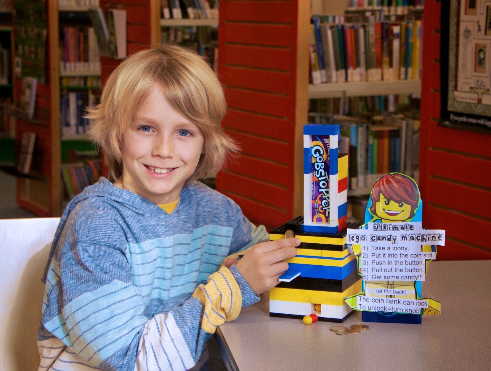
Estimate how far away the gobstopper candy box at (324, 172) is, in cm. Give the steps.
Endpoints: (325, 124), (324, 232)
Real size: about 19.3 cm
Size in the image = sqrt((325 - 324)^2 + (232 - 124)^2) = 108 px
Focal length: about 580 px
Depth = focal length * real size / size in the image = 580 * 19.3 / 108 = 103.6 cm
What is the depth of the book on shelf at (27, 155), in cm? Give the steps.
Endpoints: (29, 131), (22, 173)
Real size: about 31.9 cm
Size in the image = sqrt((29 - 22)^2 + (173 - 131)^2) = 43 px
Depth = focal length * real size / size in the image = 580 * 31.9 / 43 = 430.3 cm
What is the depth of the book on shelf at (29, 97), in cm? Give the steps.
Endpoints: (31, 77), (29, 118)
Real size: about 30.4 cm
Size in the image = sqrt((31 - 29)^2 + (118 - 77)^2) = 41 px
Depth = focal length * real size / size in the image = 580 * 30.4 / 41 = 430.0 cm
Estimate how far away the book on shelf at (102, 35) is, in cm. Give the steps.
Endpoints: (95, 8), (108, 56)
Real size: about 33.3 cm
Size in the image = sqrt((108 - 95)^2 + (56 - 8)^2) = 50 px
Depth = focal length * real size / size in the image = 580 * 33.3 / 50 = 386.3 cm
